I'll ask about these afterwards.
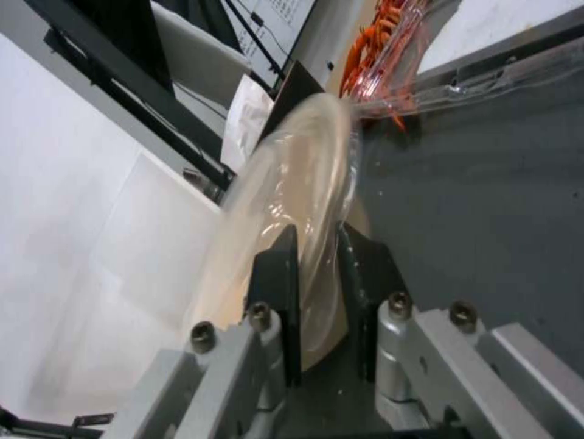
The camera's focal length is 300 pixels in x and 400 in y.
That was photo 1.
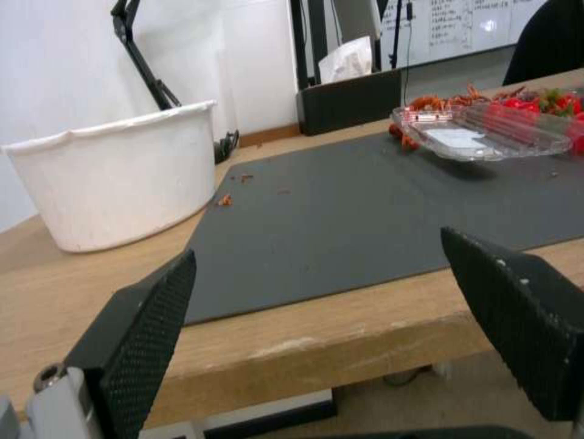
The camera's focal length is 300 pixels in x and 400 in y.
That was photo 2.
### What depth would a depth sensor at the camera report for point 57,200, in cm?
28.4 centimeters

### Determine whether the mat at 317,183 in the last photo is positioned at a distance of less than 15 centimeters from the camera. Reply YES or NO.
NO

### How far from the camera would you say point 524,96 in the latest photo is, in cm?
40.7 centimeters

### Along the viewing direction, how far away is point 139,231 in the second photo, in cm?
30.8 centimeters

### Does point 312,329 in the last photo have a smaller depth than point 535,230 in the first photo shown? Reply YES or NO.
NO

